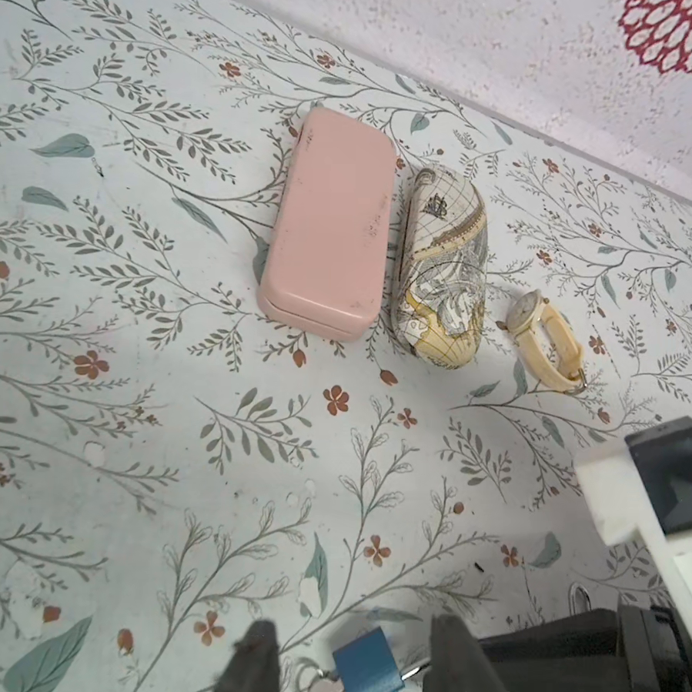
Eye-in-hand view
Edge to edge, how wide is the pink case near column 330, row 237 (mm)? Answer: I'd put it at 68 millimeters.
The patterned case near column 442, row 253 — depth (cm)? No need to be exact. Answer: It's 33 centimeters away.
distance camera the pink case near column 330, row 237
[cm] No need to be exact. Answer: That's 31 centimeters.
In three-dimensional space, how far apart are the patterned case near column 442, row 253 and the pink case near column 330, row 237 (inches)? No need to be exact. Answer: The distance is about 3 inches.
